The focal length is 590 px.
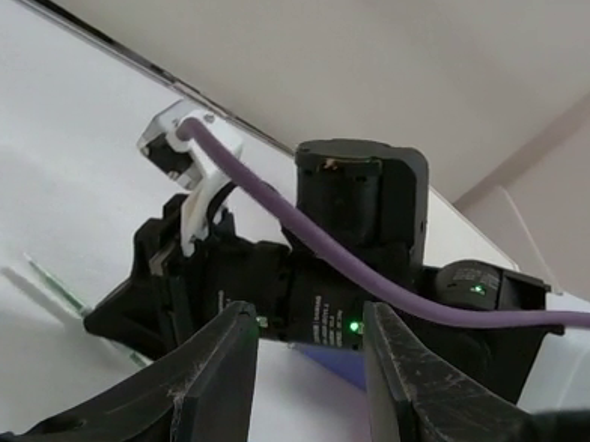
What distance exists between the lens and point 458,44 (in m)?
0.797

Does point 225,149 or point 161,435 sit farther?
point 225,149

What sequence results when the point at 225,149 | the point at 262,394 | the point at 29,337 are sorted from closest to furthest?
the point at 225,149 < the point at 29,337 < the point at 262,394

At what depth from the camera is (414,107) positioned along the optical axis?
0.869 meters

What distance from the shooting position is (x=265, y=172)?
0.750 meters

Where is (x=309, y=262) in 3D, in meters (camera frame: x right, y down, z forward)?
(0.008, 0.024, 0.332)

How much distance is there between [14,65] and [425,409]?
0.553 metres

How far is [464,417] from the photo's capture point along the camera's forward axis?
0.072m

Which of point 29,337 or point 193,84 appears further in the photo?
point 193,84

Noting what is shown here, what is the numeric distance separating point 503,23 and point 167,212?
2.031 ft

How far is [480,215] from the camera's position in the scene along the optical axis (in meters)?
1.040

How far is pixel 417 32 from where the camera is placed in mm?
768

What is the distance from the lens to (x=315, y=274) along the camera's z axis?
0.327 metres

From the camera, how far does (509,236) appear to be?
981 mm

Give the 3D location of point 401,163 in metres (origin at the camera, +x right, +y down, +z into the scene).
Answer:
(0.054, -0.029, 0.295)

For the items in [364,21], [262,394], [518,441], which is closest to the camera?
[518,441]

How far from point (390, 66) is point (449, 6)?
0.106m

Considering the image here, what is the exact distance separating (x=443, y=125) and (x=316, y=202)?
0.653 meters

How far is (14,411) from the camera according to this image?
0.350 meters

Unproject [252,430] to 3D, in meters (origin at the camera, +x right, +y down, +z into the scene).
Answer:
(-0.035, 0.171, 0.473)

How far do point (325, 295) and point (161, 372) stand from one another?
0.229m

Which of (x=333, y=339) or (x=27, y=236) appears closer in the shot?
(x=333, y=339)

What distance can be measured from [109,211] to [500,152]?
0.703 metres
